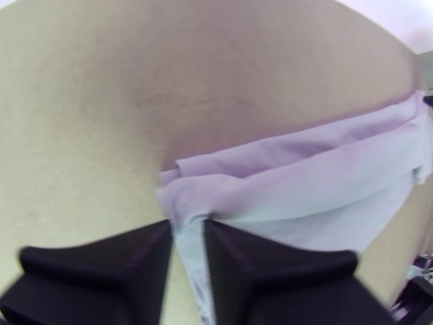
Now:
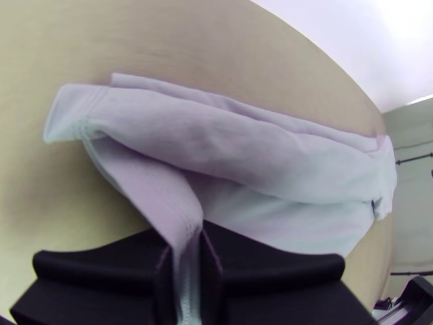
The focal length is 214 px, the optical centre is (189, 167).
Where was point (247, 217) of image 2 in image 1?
[292, 225]
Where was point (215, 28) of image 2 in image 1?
[248, 42]
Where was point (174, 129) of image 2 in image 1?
[231, 185]
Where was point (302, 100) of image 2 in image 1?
[341, 92]
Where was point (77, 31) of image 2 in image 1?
[114, 102]
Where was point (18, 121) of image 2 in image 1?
[101, 206]
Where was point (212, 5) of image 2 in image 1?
[238, 9]
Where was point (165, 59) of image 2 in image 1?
[209, 107]
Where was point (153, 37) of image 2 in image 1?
[191, 84]
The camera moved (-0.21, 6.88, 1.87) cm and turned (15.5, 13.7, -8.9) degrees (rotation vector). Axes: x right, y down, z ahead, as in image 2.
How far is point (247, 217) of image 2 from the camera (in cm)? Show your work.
In image 1: (292, 225)
Lens distortion: too large to triangulate
Depth by eye ≈ 13.5 cm
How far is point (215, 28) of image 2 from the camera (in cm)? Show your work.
In image 1: (248, 42)
Lens distortion: too large to triangulate
Depth by eye ≈ 15.4 cm
